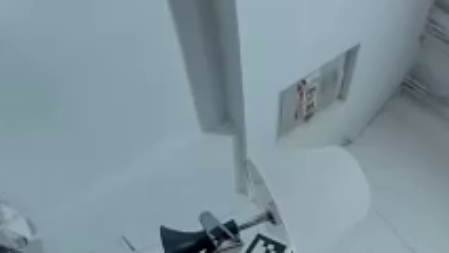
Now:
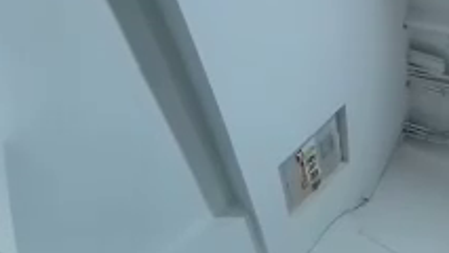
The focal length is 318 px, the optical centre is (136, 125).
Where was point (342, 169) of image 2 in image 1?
[336, 107]
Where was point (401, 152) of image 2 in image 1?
[395, 104]
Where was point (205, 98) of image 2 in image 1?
[223, 5]
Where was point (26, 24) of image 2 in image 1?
out of view
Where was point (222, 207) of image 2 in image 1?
[212, 123]
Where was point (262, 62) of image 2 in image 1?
out of view
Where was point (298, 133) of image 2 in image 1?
[307, 63]
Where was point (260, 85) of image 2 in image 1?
[285, 3]
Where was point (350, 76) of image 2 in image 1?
[373, 17]
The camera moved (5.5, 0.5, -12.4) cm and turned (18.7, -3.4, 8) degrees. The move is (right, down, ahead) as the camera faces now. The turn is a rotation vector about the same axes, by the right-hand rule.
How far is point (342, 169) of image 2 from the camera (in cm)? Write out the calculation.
Same point in image 1: (336, 107)
Lens distortion: too large to triangulate
Depth ≈ 175.1 cm
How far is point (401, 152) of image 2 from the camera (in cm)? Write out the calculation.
Same point in image 1: (395, 104)
Lens distortion: too large to triangulate
Depth ≈ 207.0 cm
